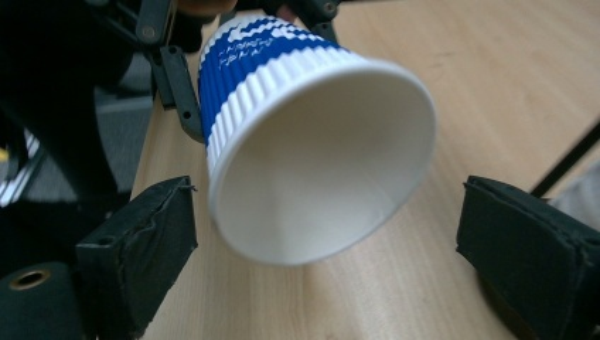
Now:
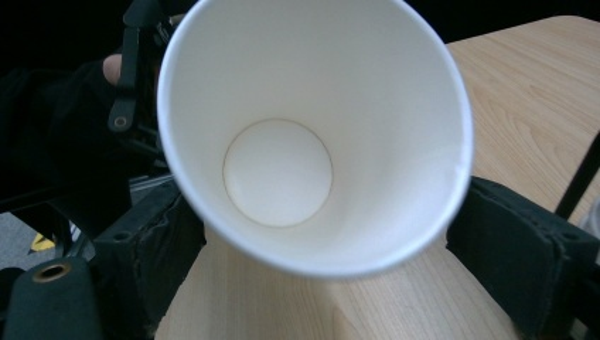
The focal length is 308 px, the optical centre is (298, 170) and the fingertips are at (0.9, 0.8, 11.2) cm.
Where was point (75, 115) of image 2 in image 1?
out of view
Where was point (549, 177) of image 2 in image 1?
[535, 144]
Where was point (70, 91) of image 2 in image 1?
out of view
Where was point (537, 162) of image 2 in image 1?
[526, 128]
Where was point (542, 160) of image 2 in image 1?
[531, 127]
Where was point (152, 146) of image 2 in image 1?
[130, 31]
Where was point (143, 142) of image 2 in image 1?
[120, 23]
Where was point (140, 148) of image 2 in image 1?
[117, 29]
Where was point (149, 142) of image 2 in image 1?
[126, 25]
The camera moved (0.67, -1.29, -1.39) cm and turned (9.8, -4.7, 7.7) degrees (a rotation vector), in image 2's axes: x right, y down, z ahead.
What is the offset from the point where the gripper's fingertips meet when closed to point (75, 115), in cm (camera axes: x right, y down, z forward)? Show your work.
Match in image 1: out of view, so can't triangulate
Depth by eye ≈ 26.4 cm
Right of the camera ≈ -19.3 cm
Down from the camera ≈ -4.8 cm
From the fingertips = (right, down, depth) - fingertips = (-19.3, -4.8, 26.4) - (0.9, 0.8, 11.2) = (-20.2, -5.6, 15.2) cm
Between the fingers? no
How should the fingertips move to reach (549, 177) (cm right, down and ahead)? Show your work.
Match in image 1: (535, 144)
Lens distortion: small
With the camera's turn undone = (535, 144) rotated by (-9.8, 4.7, -7.7) degrees = (573, 161)
Parallax in x = 573 - 549 = 24 px
Pixels from centre = 573 - 298 = 275 px
Depth = (focal length * move right - pixels from centre * move ahead) / parallax = (308 * 0.67 - 275 * (-1.39)) / 24 = (206.36 - (-382.25)) / 24 = 588.61 / 24 = 24.5 cm
Right of the camera ≈ 20.2 cm
Down from the camera ≈ 0.6 cm
From the fingertips = (right, down, depth) - fingertips = (20.2, 0.6, 24.5) - (0.9, 0.8, 11.2) = (19.3, -0.2, 13.3) cm
Between the fingers? no
